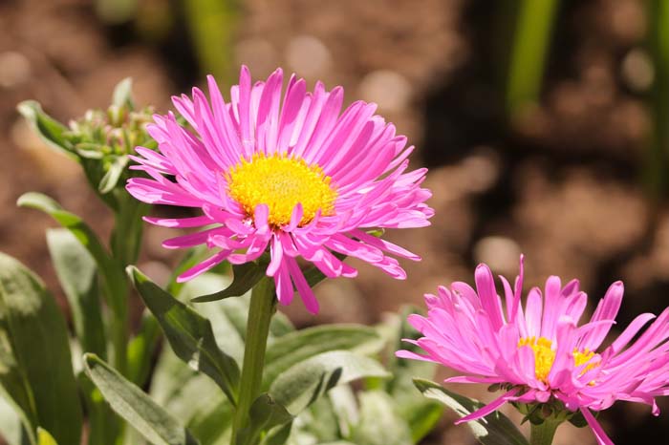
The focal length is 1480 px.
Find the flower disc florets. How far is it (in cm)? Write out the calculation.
Location: (281, 188)
Edge pixels: (226, 177), (334, 199)
Apparent span = √((334 - 226)² + (199 - 177)²) = 110 px
Actual span ≈ 1.5 cm
Depth = focal length × actual span / apparent span = 1480 × 1.5 / 110 = 20.2 cm
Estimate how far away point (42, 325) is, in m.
0.234
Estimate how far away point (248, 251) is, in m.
0.178
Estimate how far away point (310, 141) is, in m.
0.205
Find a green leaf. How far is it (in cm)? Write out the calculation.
Location: (188, 334)
Edge pixels: (128, 266), (236, 396)
Apparent span = √((236 - 128)² + (396 - 266)²) = 169 px
Actual span ≈ 2.3 cm
Depth = focal length × actual span / apparent span = 1480 × 2.3 / 169 = 20.1 cm
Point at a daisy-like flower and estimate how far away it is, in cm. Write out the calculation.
Location: (282, 179)
Edge pixels: (139, 153), (431, 210)
Apparent span = √((431 - 139)² + (210 - 153)²) = 298 px
Actual span ≈ 3.9 cm
Depth = focal length × actual span / apparent span = 1480 × 3.9 / 298 = 19.4 cm
